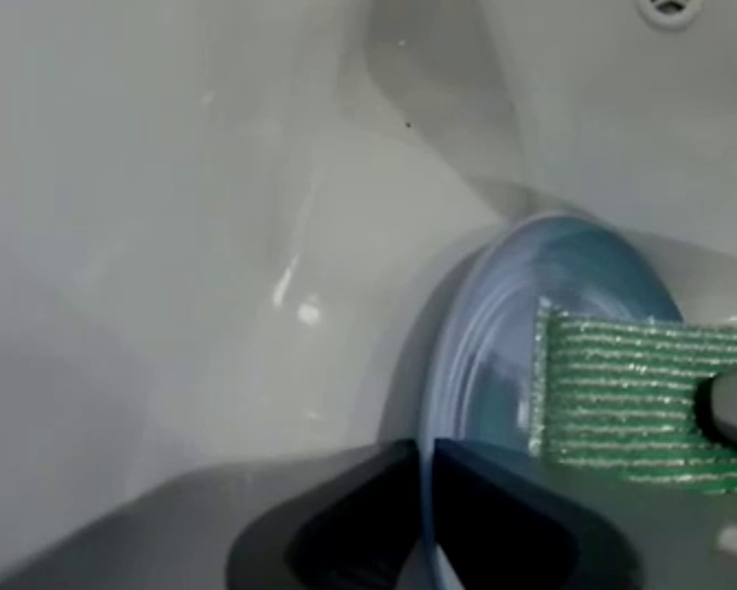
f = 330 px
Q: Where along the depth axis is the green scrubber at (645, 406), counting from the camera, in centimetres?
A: 8.6
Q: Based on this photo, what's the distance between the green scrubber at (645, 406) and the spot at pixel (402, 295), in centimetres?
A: 9.5
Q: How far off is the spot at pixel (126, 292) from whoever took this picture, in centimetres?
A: 7.1
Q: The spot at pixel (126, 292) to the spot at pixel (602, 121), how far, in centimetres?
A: 18.3
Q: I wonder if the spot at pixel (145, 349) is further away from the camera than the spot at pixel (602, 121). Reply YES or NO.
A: NO
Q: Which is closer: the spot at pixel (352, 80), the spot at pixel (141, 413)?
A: spot at pixel (141, 413)
